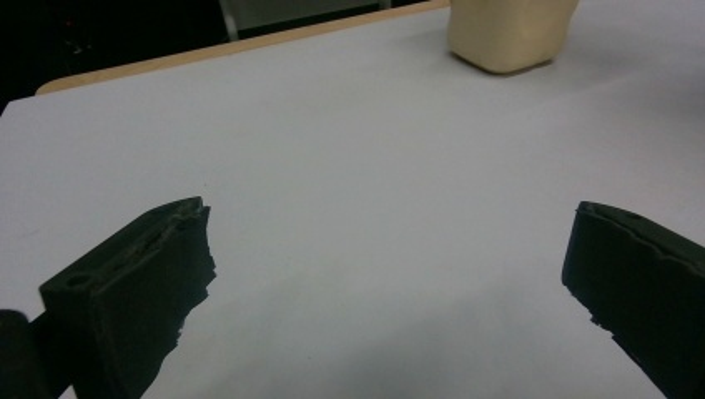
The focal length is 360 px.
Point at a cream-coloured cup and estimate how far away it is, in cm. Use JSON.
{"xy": [507, 34], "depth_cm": 28.1}
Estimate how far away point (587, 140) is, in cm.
23.7
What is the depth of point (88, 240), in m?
0.194
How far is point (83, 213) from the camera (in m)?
0.211
